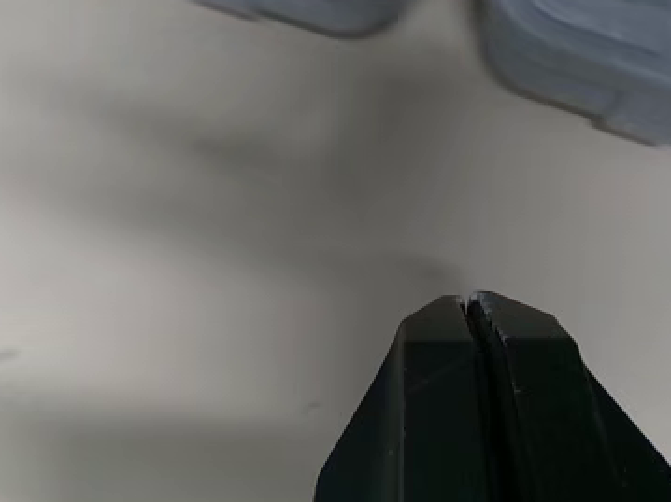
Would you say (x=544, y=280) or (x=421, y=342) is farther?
(x=544, y=280)

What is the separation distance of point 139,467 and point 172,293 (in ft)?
0.089

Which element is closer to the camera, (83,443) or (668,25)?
(83,443)

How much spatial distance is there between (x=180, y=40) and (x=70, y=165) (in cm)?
3.0

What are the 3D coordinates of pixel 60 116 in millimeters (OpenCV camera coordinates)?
(-46, -23, 129)

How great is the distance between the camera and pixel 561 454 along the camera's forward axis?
61 mm

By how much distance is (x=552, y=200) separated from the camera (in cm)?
12.7

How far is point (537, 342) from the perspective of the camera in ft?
0.244

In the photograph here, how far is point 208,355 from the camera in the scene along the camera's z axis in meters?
0.117

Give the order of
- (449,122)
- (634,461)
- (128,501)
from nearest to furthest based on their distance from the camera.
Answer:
1. (634,461)
2. (128,501)
3. (449,122)

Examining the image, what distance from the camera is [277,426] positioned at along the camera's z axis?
11.4 cm

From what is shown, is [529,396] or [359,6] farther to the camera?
[359,6]

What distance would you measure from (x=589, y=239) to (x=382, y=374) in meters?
0.064

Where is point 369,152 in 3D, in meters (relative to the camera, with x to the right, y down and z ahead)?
(0.006, -0.017, 0.129)

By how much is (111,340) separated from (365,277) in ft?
0.135

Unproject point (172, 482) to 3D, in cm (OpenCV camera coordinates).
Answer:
(-2.4, 3.4, 11.1)

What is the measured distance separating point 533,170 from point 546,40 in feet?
0.079

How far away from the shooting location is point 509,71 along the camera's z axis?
4.96 inches

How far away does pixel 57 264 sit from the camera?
0.398ft

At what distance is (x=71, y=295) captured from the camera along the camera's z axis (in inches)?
4.71

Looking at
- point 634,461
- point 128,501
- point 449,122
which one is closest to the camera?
point 634,461

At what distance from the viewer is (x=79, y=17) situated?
0.135 metres

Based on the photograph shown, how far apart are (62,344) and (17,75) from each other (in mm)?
48
